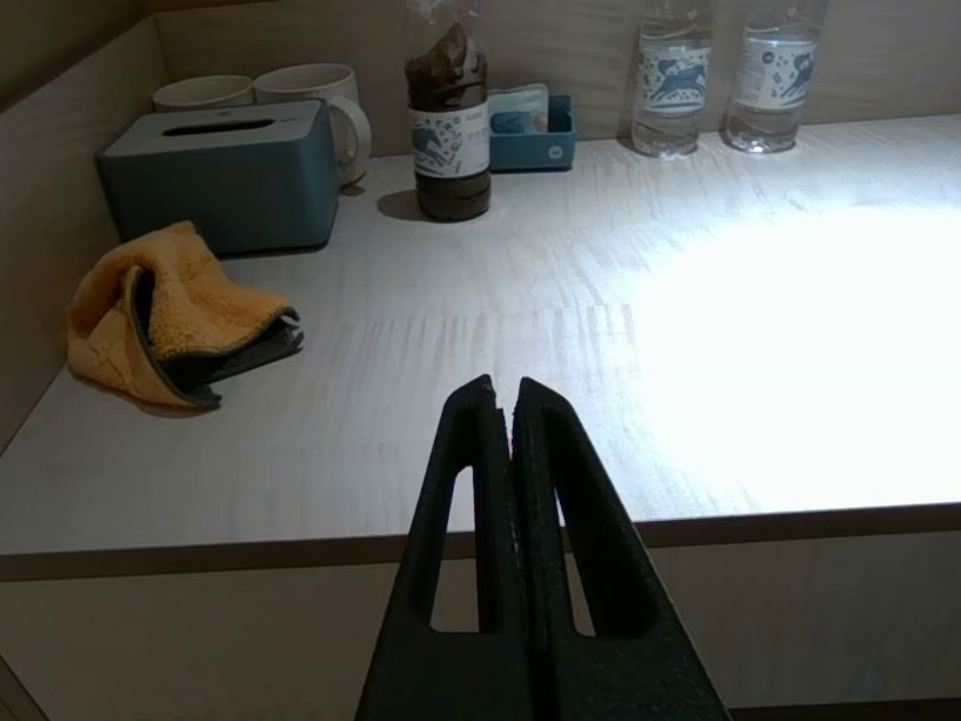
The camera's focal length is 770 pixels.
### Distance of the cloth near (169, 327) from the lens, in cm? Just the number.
45.4

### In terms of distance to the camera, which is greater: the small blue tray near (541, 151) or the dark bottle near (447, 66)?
small blue tray

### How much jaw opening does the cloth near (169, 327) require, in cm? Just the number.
10.8

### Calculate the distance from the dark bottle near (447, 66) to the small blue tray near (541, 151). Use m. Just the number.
0.160

